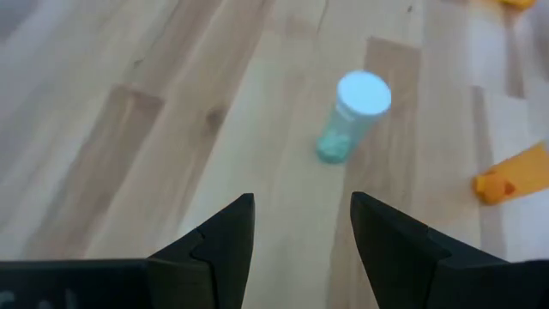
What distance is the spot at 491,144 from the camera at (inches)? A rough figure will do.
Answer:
about 8 in
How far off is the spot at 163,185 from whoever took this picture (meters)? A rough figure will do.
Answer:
about 0.17 m
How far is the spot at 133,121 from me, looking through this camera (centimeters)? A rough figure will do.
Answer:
about 18 cm
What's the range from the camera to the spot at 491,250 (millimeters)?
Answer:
about 168 mm
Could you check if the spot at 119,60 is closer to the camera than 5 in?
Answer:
no
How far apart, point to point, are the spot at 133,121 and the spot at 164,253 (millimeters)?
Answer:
about 150 mm
